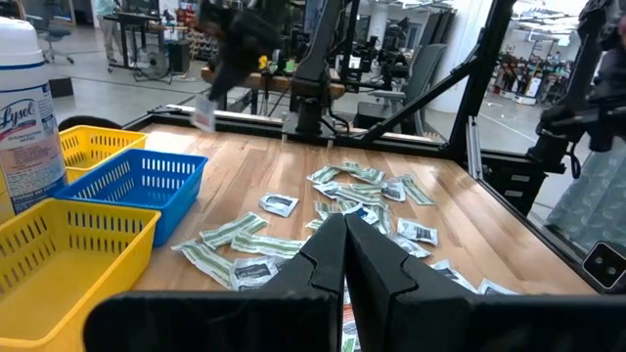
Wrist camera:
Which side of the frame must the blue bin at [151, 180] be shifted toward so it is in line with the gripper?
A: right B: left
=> A: right
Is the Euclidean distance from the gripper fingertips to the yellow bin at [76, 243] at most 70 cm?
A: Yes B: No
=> A: Yes
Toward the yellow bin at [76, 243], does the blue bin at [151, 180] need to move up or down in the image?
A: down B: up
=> A: down
